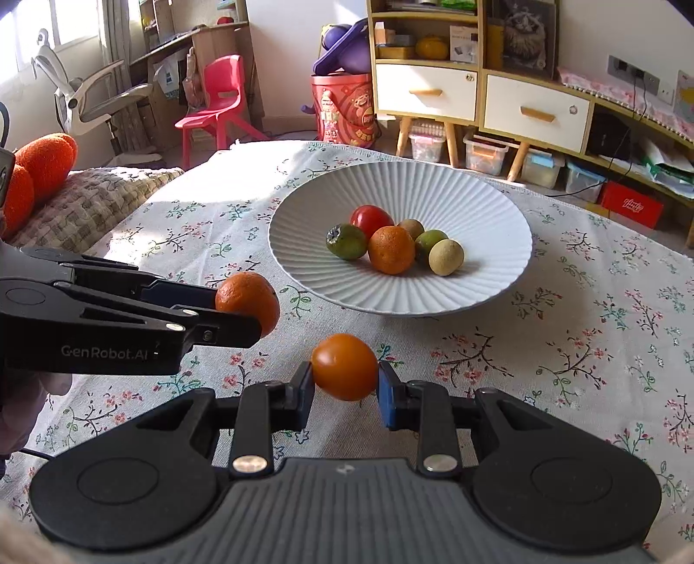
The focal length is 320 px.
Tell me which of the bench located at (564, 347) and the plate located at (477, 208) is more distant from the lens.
the plate
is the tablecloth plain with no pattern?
No, it's floral.
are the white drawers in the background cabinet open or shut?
The white drawers are shut.
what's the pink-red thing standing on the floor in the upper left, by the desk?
It's a small chair.
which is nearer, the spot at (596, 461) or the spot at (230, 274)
That would be the spot at (596, 461).
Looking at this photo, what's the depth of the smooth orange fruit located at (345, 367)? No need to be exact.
I'd say 13 cm.
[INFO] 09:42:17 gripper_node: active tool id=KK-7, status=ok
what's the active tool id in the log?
The active tool id is KK-7.
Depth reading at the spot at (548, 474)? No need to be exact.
Around 5 cm.
